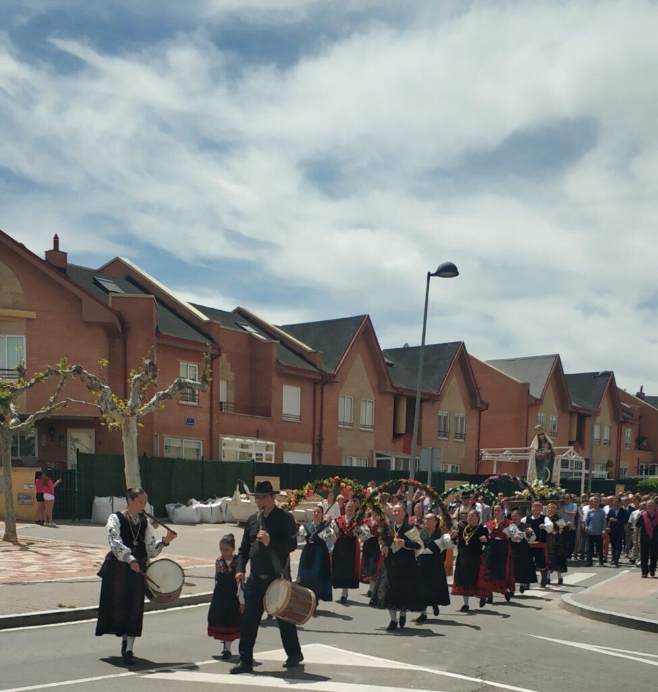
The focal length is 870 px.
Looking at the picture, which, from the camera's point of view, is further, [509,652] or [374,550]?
[374,550]

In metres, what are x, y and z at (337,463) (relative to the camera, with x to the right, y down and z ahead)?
(0.41, 5.64, 41.84)

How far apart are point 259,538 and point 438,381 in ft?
133

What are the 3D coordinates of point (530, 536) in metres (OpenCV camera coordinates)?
(3.90, 3.68, 16.83)

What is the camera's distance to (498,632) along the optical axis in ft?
37.7

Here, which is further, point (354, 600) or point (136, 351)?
point (136, 351)

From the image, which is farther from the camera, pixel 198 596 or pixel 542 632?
pixel 198 596

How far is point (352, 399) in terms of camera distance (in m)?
43.2

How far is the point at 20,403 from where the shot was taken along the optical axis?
30.6m

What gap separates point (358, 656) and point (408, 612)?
4.02 metres

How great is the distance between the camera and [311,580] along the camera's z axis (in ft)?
43.3

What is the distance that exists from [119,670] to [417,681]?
2.85 metres

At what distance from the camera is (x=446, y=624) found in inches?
478

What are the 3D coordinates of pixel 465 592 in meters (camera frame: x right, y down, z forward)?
(2.16, 3.90, 13.78)

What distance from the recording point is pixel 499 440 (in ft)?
181

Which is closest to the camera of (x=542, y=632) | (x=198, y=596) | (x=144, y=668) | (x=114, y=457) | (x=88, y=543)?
(x=144, y=668)

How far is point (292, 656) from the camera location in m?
8.66

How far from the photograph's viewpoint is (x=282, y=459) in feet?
128

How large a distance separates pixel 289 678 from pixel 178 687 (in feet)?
3.62

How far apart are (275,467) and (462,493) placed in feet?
51.3

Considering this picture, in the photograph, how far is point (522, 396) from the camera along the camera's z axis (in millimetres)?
55188

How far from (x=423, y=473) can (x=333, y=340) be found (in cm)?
859

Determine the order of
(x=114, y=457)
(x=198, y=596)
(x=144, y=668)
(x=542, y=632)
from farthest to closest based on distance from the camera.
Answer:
(x=114, y=457), (x=198, y=596), (x=542, y=632), (x=144, y=668)
